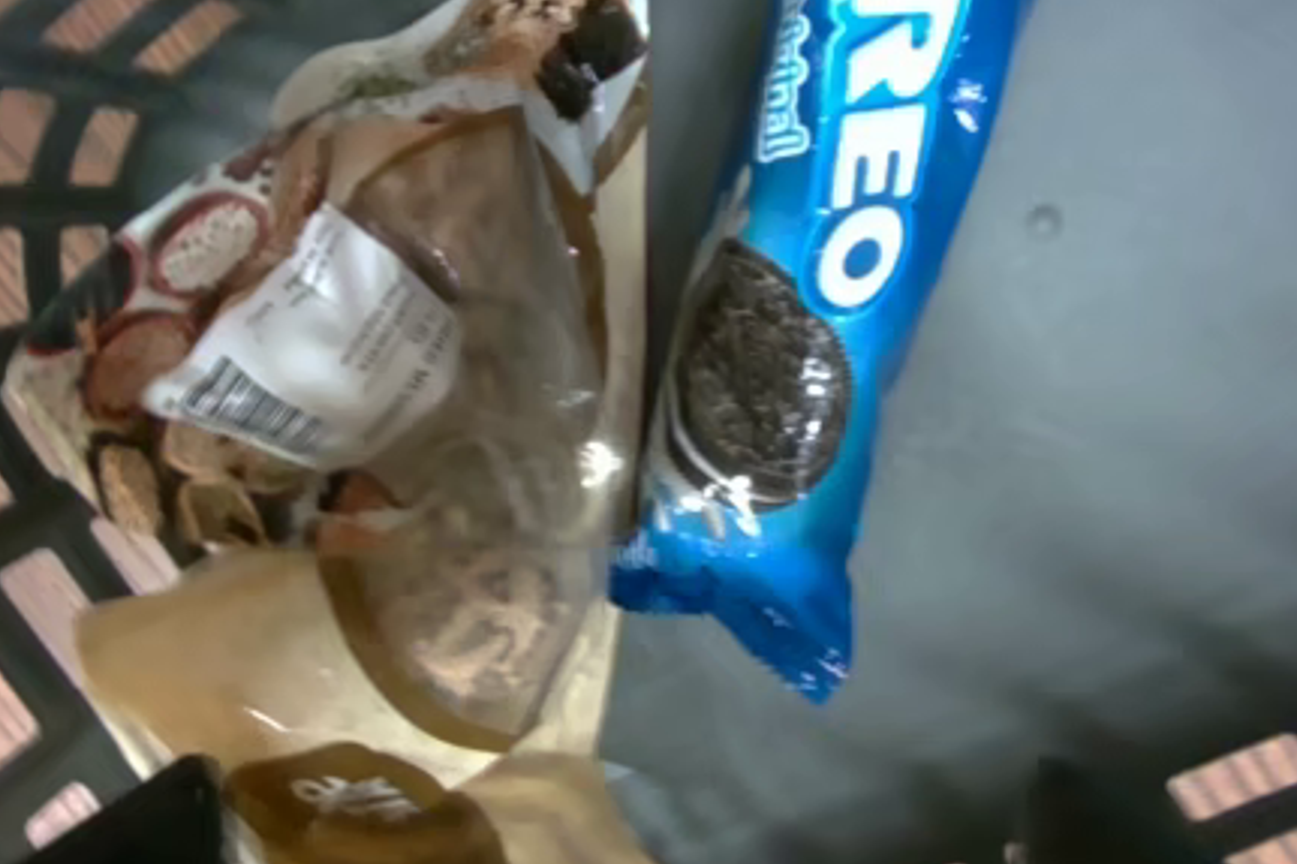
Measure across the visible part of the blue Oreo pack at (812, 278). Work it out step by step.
True size ≈ 4.1 cm
Endpoints: (701, 248), (921, 308)
Size in the image = √((921 - 701)² + (308 - 248)²) = 228 px
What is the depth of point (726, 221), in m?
0.175
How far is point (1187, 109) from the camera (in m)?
0.189
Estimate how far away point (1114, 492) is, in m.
0.209
